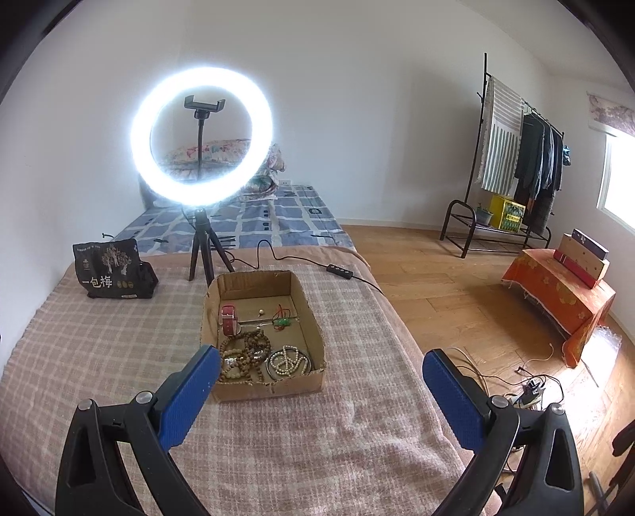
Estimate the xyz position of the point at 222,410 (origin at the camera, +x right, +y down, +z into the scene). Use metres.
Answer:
(-0.137, 0.191, 0.289)

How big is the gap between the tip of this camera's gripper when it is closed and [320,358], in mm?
235

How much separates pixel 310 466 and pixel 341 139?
1.813 metres

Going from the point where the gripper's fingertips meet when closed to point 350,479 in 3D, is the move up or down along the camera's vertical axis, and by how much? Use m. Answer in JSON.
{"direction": "down", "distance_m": 0.211}

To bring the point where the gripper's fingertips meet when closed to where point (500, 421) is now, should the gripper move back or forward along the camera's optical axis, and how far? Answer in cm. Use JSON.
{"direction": "back", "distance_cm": 7.9}

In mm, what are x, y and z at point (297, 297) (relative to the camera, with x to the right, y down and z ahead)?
(-44, 43, 477)

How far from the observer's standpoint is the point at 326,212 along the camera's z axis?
115.0 centimetres

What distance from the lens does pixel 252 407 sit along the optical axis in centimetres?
30.2

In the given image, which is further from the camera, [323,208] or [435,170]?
[435,170]

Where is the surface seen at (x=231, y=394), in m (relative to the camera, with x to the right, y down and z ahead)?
(-0.115, 0.157, 0.280)

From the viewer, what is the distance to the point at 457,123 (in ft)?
5.079

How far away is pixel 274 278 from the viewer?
19.80 inches

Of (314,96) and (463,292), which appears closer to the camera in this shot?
(463,292)

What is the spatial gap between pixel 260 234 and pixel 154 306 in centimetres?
48.1

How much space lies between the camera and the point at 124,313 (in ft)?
1.351

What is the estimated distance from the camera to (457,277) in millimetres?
1354

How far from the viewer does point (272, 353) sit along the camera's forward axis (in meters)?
0.378

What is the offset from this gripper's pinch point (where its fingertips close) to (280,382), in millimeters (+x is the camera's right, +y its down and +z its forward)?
(-49, 97, 153)

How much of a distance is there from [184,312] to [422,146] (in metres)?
1.991

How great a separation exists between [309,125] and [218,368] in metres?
1.750

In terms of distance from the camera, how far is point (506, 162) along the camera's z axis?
4.515ft

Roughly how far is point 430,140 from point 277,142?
1.215 meters

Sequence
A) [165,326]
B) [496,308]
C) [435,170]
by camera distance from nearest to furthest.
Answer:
[165,326] < [496,308] < [435,170]

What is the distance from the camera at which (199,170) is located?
38.2 centimetres

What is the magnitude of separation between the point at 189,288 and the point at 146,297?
0.374 feet

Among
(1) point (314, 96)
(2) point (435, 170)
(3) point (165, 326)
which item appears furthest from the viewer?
(2) point (435, 170)

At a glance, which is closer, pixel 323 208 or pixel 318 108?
pixel 323 208
